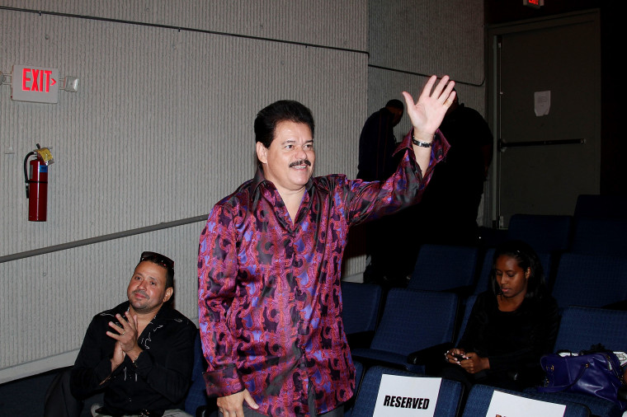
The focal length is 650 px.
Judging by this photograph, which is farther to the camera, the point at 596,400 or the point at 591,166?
the point at 591,166

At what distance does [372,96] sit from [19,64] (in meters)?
3.36

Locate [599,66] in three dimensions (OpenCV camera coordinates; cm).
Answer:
(298, -148, 675)

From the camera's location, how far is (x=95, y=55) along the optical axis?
4125 mm

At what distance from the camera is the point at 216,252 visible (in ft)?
5.10

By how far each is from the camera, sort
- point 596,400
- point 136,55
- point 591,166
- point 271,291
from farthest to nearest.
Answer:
point 591,166 → point 136,55 → point 596,400 → point 271,291

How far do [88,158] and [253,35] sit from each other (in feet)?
5.01

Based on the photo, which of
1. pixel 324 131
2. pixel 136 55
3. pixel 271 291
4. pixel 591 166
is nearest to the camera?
pixel 271 291

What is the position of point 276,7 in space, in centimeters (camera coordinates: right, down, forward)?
(-28, -151, 489)

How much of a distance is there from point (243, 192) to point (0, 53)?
2867 millimetres

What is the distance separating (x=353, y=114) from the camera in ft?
17.6

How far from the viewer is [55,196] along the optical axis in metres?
4.04

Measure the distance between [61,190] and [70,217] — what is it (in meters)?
0.18

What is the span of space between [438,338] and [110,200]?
228 cm

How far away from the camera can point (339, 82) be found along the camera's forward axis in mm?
5242

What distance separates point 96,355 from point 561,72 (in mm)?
6027

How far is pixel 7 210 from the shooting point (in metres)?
3.88

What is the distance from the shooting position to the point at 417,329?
3414 millimetres

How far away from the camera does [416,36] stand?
677 centimetres

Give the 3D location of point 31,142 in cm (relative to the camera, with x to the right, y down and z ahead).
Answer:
(-171, -40, 393)

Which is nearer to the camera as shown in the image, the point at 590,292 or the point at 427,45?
the point at 590,292

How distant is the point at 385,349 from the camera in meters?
3.46

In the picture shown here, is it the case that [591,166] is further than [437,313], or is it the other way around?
[591,166]
